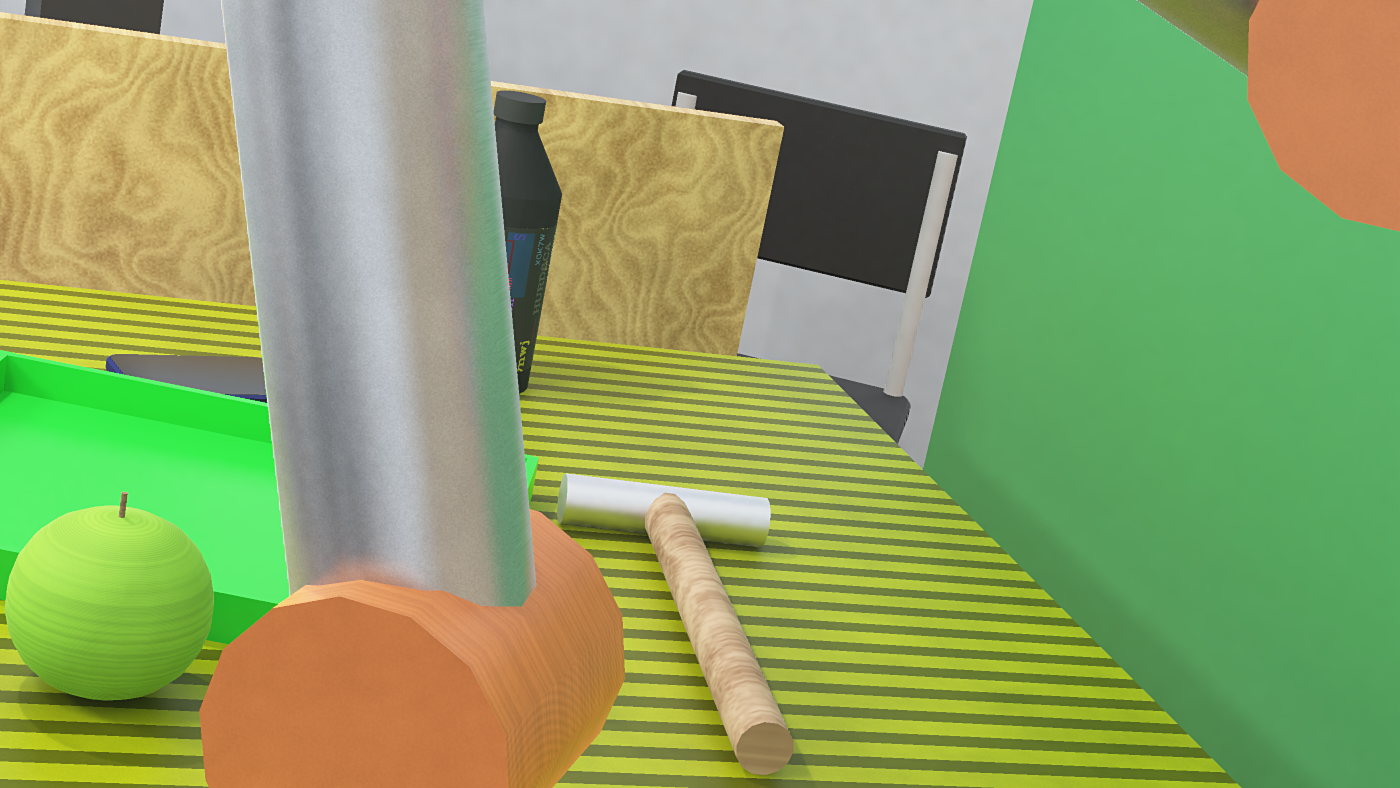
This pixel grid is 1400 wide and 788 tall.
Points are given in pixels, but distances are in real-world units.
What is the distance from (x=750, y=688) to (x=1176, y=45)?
0.57 meters

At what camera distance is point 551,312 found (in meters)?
1.73

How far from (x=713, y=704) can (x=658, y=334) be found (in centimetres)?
76.3

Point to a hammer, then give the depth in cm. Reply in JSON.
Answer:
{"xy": [697, 592], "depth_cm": 108.1}

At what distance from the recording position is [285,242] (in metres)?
0.59

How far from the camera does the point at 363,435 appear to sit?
0.60m

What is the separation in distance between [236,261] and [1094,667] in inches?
30.19

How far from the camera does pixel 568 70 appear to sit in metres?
4.45

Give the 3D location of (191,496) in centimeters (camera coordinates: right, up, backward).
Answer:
(-25.2, -5.1, -112.8)

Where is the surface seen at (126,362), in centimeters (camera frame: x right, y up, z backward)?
(-32.3, 1.8, -128.4)

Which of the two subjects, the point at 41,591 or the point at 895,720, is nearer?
the point at 41,591

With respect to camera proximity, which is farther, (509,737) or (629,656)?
(629,656)

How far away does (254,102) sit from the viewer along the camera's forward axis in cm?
59.1

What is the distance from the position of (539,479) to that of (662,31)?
3222 mm

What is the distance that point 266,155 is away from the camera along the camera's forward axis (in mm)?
591

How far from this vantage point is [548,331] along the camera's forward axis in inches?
68.27

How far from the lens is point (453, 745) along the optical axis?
23.50 inches

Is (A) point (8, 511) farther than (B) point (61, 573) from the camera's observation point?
Yes
